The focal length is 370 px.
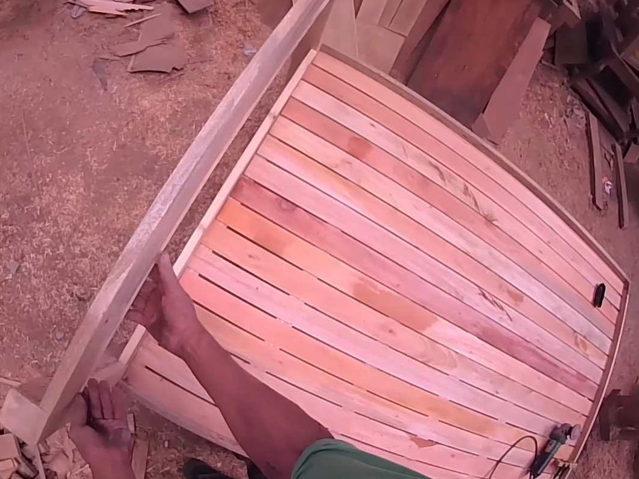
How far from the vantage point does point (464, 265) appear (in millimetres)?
1138

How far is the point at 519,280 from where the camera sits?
3.899 feet

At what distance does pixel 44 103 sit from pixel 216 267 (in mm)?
1068

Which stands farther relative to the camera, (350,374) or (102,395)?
(350,374)

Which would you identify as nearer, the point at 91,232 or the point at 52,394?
the point at 52,394

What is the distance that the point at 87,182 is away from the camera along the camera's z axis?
1.168 metres

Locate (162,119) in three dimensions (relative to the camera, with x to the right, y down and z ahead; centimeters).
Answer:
(-59.3, -45.7, 127.1)

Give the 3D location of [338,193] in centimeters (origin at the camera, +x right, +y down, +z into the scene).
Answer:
(5.5, -13.3, 107.9)

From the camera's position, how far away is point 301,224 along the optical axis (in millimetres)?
1035

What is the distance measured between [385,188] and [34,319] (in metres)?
1.282

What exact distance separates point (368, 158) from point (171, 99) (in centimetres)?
81.3

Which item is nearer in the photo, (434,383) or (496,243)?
(434,383)

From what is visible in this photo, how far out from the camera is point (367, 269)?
106.7cm

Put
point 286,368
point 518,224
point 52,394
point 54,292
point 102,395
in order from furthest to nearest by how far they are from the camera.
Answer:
point 518,224
point 54,292
point 286,368
point 102,395
point 52,394

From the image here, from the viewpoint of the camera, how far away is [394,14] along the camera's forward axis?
1.279 meters

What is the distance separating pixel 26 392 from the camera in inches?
14.40

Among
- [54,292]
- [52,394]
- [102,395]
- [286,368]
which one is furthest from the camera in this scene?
[54,292]

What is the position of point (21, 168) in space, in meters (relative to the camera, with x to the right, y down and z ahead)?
(-1.141, -0.251, 1.068)

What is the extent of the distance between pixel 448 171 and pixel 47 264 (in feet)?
4.724

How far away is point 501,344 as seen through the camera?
114.9 cm

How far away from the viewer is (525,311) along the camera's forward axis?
118.0cm

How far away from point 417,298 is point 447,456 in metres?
0.562

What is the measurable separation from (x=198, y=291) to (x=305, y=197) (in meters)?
0.395
